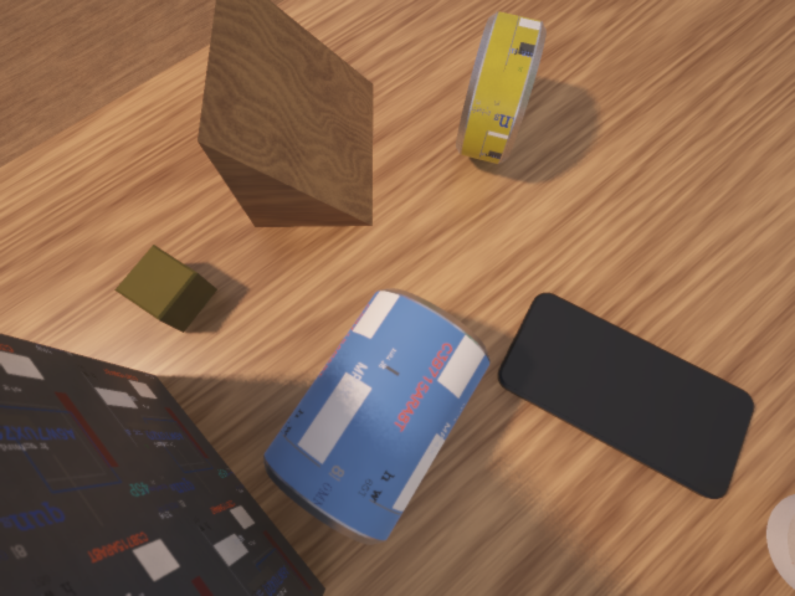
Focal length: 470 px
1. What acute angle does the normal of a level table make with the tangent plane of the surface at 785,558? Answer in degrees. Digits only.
1
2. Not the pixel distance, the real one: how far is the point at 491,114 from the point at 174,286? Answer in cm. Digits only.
20.8
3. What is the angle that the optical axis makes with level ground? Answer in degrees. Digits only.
73
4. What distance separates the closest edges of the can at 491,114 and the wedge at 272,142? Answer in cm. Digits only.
6.0
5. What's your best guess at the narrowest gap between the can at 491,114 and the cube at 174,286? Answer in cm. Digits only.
17.8
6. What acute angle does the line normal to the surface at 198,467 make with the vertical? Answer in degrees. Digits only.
90
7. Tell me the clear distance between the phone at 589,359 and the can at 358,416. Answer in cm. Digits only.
2.0
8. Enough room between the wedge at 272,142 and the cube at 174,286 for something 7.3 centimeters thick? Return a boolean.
False
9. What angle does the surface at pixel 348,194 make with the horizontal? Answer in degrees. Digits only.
50
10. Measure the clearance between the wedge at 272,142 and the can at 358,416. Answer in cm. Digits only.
6.6
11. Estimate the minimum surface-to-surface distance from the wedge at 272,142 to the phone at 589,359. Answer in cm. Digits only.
11.7
